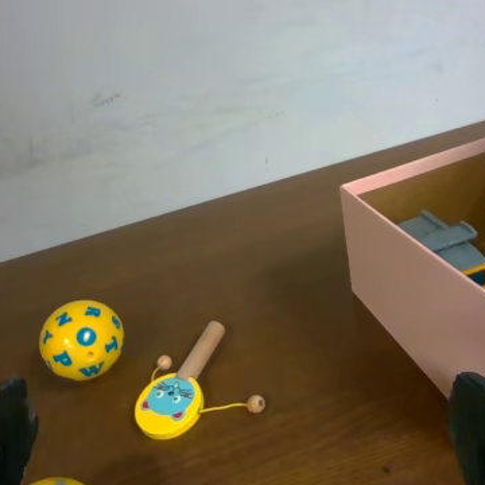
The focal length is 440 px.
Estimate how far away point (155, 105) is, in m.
0.557
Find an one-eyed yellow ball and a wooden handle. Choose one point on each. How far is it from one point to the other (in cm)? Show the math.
One-eyed yellow ball: pixel (84, 329), depth ≈ 33.1 cm
Wooden handle: pixel (200, 354), depth ≈ 34.2 cm
Difference in the image plane ≈ 9.0 cm
Depth difference = 34.2 - 33.1 = 1.1 cm
Distance = √(difference in the image plane² + depth difference²) = √(9.0² + 1.1²) = 9.1 cm
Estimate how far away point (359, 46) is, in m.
0.576
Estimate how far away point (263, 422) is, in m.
0.292
